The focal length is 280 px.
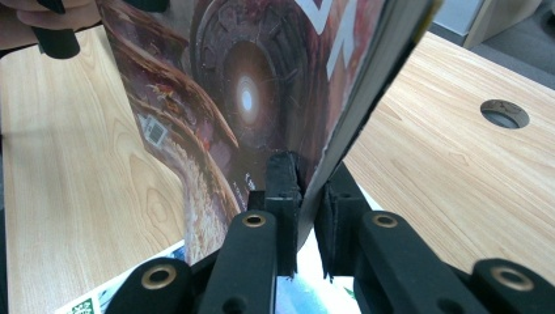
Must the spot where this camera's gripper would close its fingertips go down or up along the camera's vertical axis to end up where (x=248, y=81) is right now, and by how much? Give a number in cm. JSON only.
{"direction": "up", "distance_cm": 3.9}

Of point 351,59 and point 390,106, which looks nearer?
point 351,59

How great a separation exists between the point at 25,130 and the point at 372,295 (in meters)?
0.454

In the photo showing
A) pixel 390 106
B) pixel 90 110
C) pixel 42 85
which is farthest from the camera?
pixel 42 85

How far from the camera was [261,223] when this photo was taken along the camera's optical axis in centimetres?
7.0

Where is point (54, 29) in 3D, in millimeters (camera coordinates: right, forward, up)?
(-159, 202, 92)

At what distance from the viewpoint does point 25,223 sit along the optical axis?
27.6 cm

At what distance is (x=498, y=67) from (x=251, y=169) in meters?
0.410

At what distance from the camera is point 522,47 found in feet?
4.480

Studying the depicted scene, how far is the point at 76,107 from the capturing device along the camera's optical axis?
1.243 feet

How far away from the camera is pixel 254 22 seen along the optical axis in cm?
9.5

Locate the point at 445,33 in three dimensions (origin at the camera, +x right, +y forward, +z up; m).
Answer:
(0.859, 1.428, 0.632)

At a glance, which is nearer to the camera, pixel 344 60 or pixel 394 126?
pixel 344 60

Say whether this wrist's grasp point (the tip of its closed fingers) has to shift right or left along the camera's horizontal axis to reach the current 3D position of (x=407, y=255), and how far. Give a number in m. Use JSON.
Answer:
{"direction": "right", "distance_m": 0.018}

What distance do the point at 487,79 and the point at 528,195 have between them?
0.178m

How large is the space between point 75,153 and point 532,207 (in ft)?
1.553

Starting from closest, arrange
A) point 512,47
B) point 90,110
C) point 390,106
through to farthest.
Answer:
point 390,106
point 90,110
point 512,47

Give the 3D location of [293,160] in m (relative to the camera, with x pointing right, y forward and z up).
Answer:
(0.006, 0.098, -0.001)

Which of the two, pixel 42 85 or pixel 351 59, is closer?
pixel 351 59

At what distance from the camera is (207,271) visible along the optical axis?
66 millimetres

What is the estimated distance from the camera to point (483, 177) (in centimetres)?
27.6

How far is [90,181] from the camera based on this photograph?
0.302 m

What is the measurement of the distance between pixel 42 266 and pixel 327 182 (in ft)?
0.946

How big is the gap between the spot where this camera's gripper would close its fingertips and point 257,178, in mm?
36

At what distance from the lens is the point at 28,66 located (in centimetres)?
44.9

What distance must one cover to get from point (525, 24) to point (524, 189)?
177.8 centimetres

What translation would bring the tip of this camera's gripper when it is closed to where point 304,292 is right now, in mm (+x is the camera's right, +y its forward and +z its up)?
(13, 110, -97)
